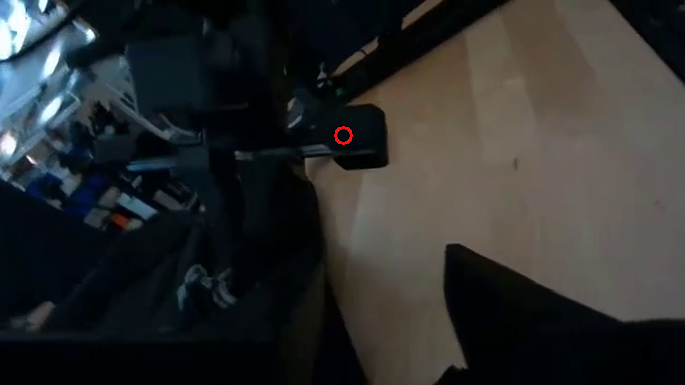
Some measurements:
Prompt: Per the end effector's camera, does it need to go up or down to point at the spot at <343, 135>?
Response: It's up.

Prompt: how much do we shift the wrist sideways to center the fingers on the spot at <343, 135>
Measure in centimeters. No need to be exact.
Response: Around 1 centimeter left.

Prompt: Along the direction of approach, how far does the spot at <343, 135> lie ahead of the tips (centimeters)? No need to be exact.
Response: 10 centimeters forward.

